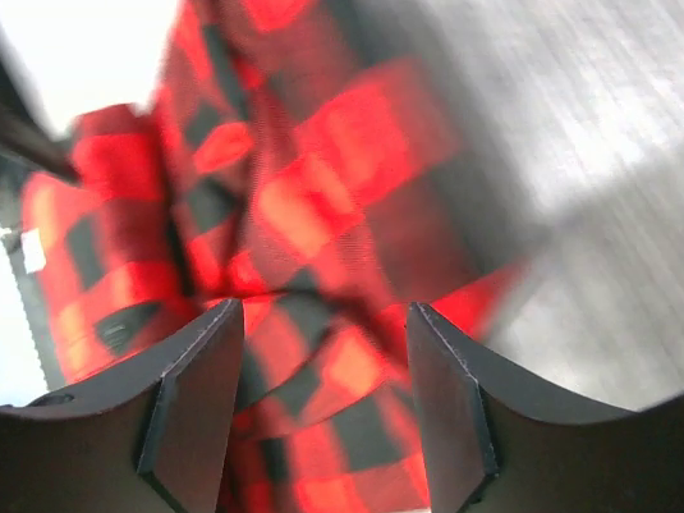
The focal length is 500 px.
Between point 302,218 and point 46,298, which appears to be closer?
point 302,218

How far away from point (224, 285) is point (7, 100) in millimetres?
133

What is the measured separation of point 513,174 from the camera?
18.2cm

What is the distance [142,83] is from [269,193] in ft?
0.52

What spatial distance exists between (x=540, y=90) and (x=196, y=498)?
0.528 ft

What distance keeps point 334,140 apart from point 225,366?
0.11 m

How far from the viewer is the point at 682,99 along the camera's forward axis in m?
0.15

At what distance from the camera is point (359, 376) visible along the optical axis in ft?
0.70

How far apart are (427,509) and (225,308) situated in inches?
5.36

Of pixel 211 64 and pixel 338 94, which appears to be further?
pixel 211 64

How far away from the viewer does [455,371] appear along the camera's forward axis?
93mm

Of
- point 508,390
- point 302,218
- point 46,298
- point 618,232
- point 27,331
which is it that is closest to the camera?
point 508,390

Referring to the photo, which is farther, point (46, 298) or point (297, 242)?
point (46, 298)

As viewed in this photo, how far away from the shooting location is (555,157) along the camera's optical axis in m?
0.17

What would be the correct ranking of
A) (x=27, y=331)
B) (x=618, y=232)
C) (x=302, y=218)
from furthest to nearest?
(x=27, y=331) → (x=302, y=218) → (x=618, y=232)

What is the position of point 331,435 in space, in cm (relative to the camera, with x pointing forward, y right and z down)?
(23.4, -0.5, 8.4)

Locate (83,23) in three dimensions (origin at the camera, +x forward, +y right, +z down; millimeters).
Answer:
(366, -194, -175)

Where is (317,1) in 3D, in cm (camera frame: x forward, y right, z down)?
(19.8, -1.0, -10.2)

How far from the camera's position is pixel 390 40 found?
20.6 centimetres

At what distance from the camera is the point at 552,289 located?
179 mm

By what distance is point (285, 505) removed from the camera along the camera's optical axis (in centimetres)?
26.5

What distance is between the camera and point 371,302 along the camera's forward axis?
8.43 inches

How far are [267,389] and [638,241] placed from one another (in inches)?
7.20
